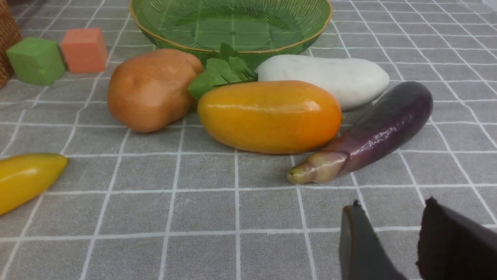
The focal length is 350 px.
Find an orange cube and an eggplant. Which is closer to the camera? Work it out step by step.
Orange cube: pixel (83, 47), depth ≈ 36.9 cm
Eggplant: pixel (392, 121), depth ≈ 29.1 cm
Compare the depths: 29.1 < 36.9
Closer to the camera: eggplant
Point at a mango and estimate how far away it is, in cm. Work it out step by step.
Pixel: (273, 117)
Edges: (200, 119), (341, 115)
Size in the image = √((341 - 200)² + (119 - 115)²) = 141 px
Actual size ≈ 11.3 cm
Distance from the camera = focal length · actual size / size in the image = 350 · 11.3 / 141 = 28.0 cm
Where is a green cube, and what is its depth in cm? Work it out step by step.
Pixel: (35, 56)
Edges: (27, 37), (48, 85)
Size in the image = √((48 - 27)² + (85 - 37)²) = 52 px
Actual size ≈ 5.5 cm
Distance from the camera = focal length · actual size / size in the image = 350 · 5.5 / 52 = 37.0 cm
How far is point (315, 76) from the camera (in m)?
0.314
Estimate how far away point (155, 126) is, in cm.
29.4
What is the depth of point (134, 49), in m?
0.427
